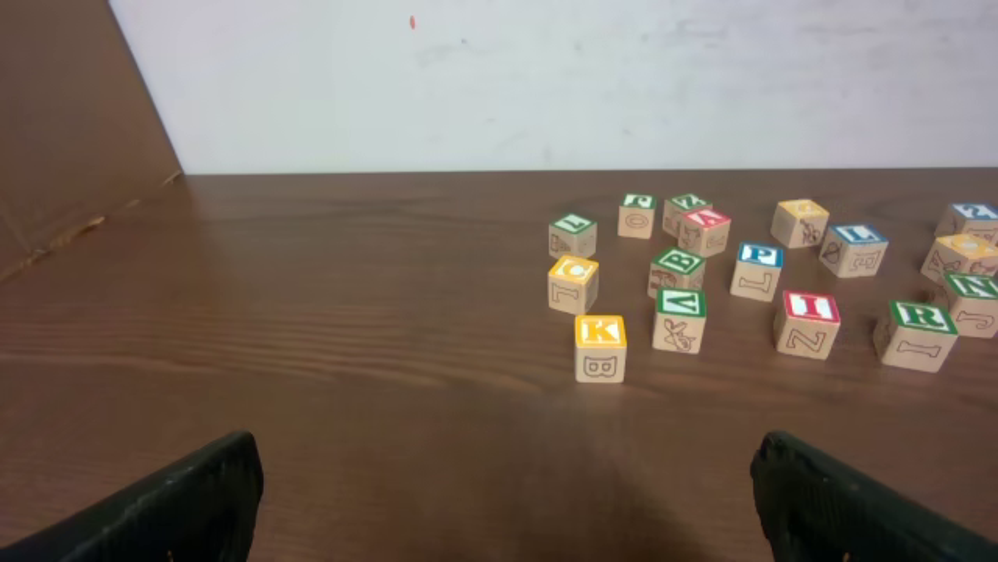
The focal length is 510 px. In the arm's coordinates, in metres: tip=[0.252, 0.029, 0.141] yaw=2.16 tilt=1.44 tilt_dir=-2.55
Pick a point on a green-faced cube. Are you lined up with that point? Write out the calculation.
Green-faced cube: at (916, 328)
Where the gripper would land if it went straight down: below the image
Error right in the image ≈ 0.238 m
Error up in the image ≈ 0.169 m
Image right, in the arm's axes = (cos(yaw), sin(yaw)) = (cos(2.16), sin(2.16)) = (-0.556, 0.831)
Image up, in the arm's axes = (-sin(yaw), cos(yaw)) = (-0.831, -0.556)
Move = error right × image right + error up × image up = 0.238 × (-0.556, 0.831) + 0.169 × (-0.831, -0.556) = (-0.273, 0.104) m
Goal = tip + move = (0.252, 0.029) + (-0.273, 0.104) = (-0.021, 0.133) m
Length of the move = √((-0.273)² + 0.104²) = 0.292 m
Lined up (within 0.02 m)? 0.292 ≥ 0.02, so no
